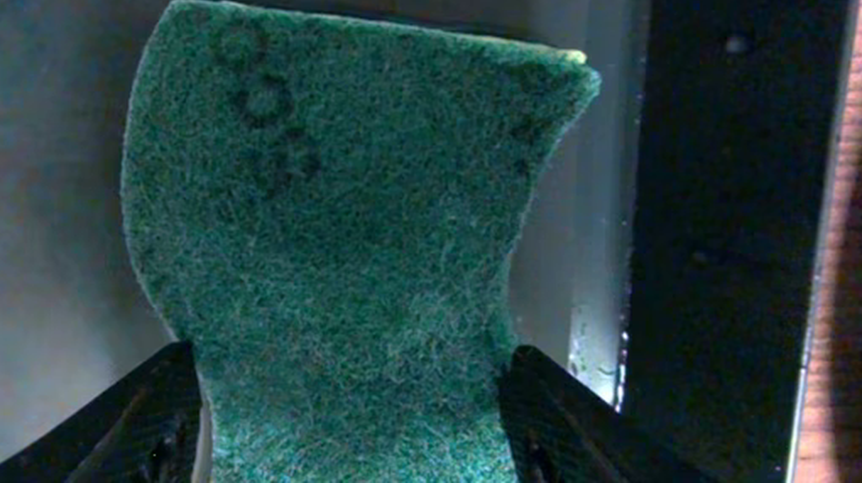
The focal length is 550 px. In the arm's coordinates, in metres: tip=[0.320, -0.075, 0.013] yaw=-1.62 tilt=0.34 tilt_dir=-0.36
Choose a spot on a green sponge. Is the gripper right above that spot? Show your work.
Green sponge: at (349, 213)
Where the gripper would land: (346, 374)
Error right in the picture ≈ 0.001 m
Error up in the picture ≈ 0.029 m
Picture right, in the arm's axes = (cos(yaw), sin(yaw)) = (cos(-1.62), sin(-1.62)) = (-0.049, -0.999)
Picture up, in the arm's axes = (-sin(yaw), cos(yaw)) = (0.999, -0.049)
Move = error right × picture right + error up × picture up = 0.001 × (-0.049, -0.999) + 0.029 × (0.999, -0.049) = (0.029, -0.002) m
New position = tip + move = (0.320, -0.075) + (0.029, -0.002) = (0.349, -0.077) m
Length of the move = √(0.029² + (-0.002)²) = 0.029 m
Lined up (within 0.02 m)? 0.029 ≥ 0.02, so no
